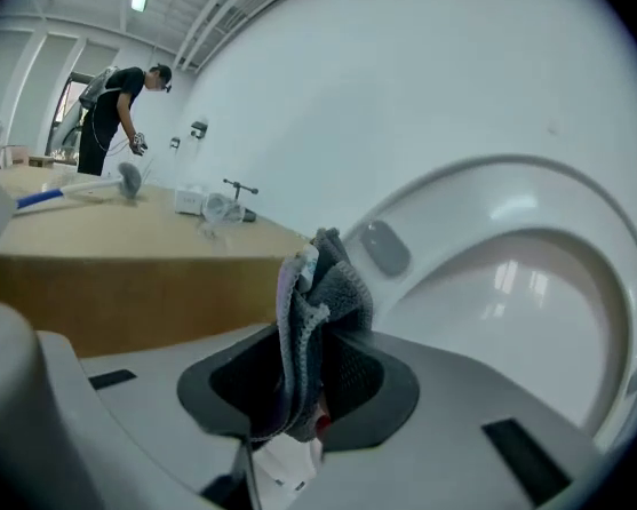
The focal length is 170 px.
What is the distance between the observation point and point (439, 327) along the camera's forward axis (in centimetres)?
10.0

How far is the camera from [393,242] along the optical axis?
4.47 inches

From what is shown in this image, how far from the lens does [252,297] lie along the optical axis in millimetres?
242

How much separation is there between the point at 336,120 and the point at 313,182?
0.182 meters

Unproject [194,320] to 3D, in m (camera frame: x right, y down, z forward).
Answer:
(-0.152, 0.086, 0.180)

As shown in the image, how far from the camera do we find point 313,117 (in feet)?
1.358

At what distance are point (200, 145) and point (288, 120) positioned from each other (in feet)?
2.951

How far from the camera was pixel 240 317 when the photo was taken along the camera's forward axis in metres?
0.241

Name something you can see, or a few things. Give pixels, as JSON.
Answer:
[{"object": "grey knitted cloth", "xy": [325, 289]}, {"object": "toilet", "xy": [510, 283]}]

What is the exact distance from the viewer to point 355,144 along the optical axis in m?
0.358

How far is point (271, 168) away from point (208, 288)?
1.503ft

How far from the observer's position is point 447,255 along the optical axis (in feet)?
0.322

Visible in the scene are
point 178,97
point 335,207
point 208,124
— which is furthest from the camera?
point 178,97

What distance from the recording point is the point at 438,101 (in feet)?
0.812

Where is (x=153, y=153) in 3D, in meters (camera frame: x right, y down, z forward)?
(-2.083, -1.253, 1.406)

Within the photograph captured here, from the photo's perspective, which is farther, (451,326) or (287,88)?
(287,88)

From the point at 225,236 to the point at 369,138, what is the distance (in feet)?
1.206
